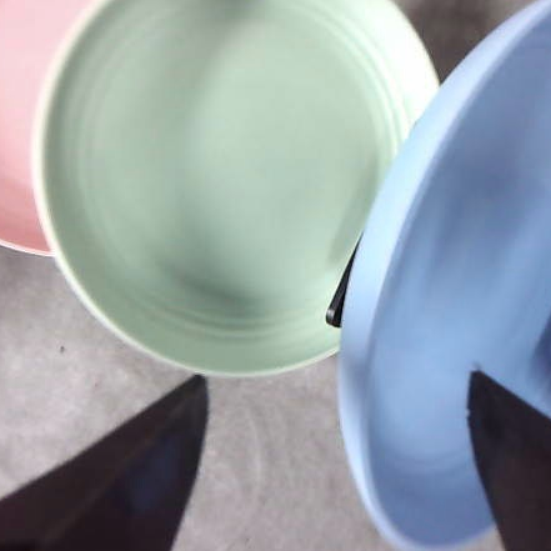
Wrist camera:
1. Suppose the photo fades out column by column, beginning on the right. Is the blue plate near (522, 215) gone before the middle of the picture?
Yes.
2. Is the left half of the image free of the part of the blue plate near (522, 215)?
Yes.
